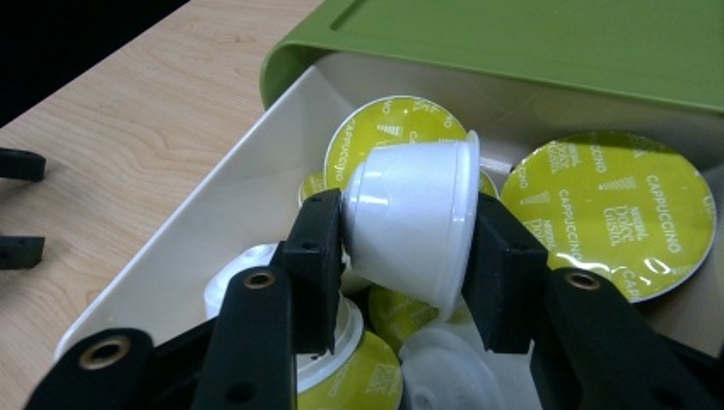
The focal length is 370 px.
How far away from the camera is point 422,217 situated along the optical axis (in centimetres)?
8.6

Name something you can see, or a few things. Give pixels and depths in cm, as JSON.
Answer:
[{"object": "white capsule", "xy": [402, 200], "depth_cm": 8.8}]

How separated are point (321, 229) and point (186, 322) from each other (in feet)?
0.222

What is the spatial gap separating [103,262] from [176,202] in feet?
0.196

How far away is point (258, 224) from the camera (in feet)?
0.437

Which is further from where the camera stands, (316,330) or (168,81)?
(168,81)

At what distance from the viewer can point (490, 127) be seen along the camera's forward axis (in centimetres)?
13.0

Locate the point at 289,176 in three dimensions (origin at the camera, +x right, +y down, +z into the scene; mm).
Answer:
(-27, -10, 141)

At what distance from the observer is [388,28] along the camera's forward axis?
0.131 meters

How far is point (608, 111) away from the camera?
0.105 metres

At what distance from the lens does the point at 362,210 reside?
0.297 feet

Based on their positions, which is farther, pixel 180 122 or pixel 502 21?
pixel 180 122

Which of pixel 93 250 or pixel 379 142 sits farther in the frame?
pixel 93 250

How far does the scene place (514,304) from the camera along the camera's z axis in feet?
0.244

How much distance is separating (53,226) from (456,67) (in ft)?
1.015

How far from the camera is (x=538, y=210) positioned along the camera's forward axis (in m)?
0.114

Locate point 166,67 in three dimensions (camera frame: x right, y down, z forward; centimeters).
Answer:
(-20.6, -14.5, 39.0)

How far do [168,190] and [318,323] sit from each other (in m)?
0.245
